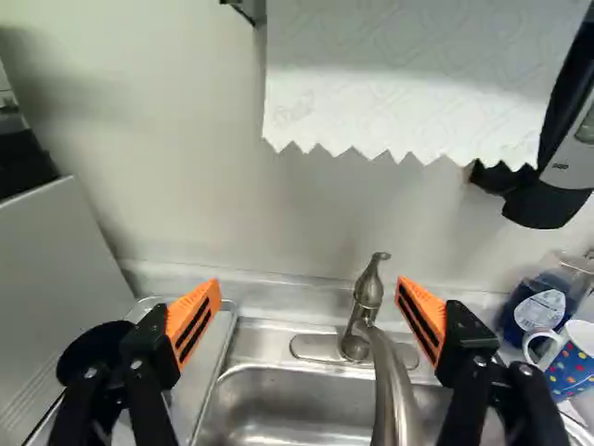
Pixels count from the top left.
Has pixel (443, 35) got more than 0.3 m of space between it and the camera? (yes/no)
no

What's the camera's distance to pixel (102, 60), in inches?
12.2 in

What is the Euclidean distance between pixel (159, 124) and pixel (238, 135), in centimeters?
13.1 cm

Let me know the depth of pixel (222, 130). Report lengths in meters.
0.353 m

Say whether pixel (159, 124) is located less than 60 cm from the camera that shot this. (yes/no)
yes

